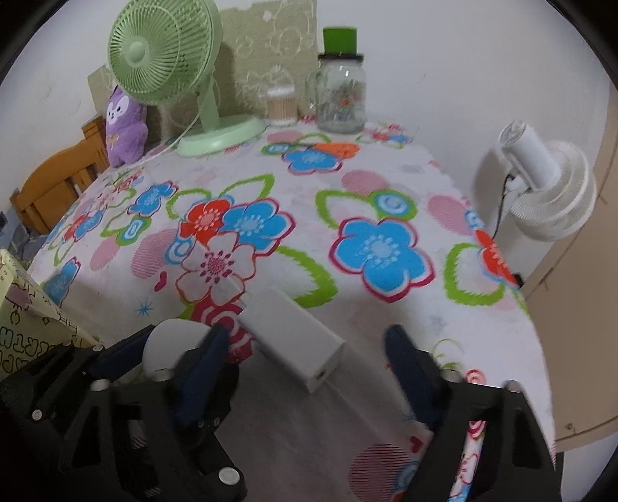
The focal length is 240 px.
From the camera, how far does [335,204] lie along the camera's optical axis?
8.51 inches

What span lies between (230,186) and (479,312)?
0.271 m

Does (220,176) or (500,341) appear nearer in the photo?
(500,341)

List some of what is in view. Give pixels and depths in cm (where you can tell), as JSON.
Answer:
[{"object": "white fan", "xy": [545, 189]}, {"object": "white plug charger", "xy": [297, 347], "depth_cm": 9.6}]

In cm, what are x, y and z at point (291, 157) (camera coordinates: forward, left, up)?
(29.0, 2.1, 14.0)

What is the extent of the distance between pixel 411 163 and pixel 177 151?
1.311 ft

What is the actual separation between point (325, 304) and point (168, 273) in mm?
130

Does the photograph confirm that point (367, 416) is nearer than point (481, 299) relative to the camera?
Yes

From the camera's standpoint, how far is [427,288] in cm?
15.2

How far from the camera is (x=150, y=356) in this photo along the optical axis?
0.357ft

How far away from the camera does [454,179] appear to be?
1.744ft

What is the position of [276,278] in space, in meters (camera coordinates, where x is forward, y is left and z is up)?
(0.166, 0.021, -0.010)

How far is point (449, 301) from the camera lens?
14.4 cm

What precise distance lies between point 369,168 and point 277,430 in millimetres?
272

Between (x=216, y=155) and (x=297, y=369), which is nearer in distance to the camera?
(x=297, y=369)

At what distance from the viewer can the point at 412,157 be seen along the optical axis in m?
0.285

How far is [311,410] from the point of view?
109mm

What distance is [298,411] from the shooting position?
0.109 meters
